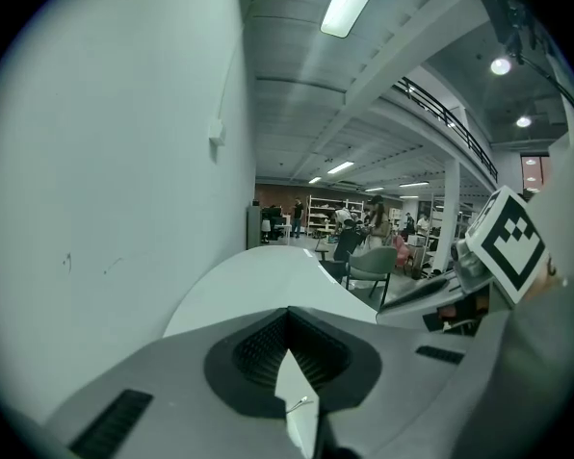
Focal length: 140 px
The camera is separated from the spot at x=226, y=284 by 1.6 feet.
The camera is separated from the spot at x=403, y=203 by 15.0 feet.
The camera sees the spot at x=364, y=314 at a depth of 1.2 feet.
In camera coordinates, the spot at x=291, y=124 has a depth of 7.6 feet.
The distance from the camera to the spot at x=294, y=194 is 15.1 feet.
